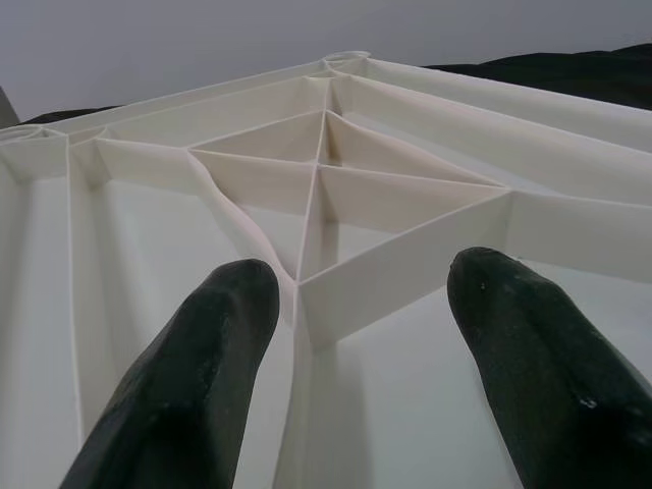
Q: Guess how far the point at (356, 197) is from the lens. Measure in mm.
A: 207
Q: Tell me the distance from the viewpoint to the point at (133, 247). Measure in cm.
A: 20.0
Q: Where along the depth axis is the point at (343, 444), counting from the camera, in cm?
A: 11.3
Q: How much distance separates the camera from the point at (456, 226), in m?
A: 0.165
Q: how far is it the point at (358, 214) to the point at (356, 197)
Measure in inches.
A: 0.3
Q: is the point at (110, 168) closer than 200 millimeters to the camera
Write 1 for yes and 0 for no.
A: 0
